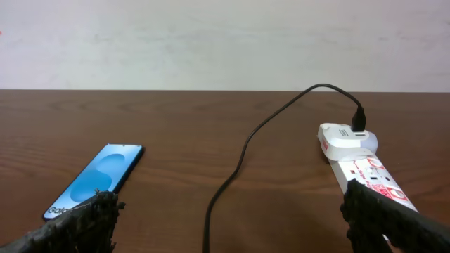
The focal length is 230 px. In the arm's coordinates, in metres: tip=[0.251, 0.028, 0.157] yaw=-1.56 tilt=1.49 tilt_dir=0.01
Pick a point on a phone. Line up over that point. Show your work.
Phone: at (103, 176)
Going straight down, the gripper lands: below the image
Error right in the image ~ -0.186 m
Error up in the image ~ 0.194 m
Image right, in the arm's axes = (cos(yaw), sin(yaw)) = (cos(-1.56), sin(-1.56)) = (0.011, -1.000)
Image up, in the arm's axes = (-sin(yaw), cos(yaw)) = (1.000, 0.011)
Move = error right * image right + error up * image up = -0.186 * (0.011, -1.000) + 0.194 * (1.000, 0.011) = (0.192, 0.188) m
Target = tip + move = (0.251, 0.028) + (0.192, 0.188) = (0.443, 0.216) m
Distance to move = sqrt(0.192**2 + 0.188**2) = 0.269 m
Lined up before moving (within 0.02 m)? 0.269 >= 0.02, so no
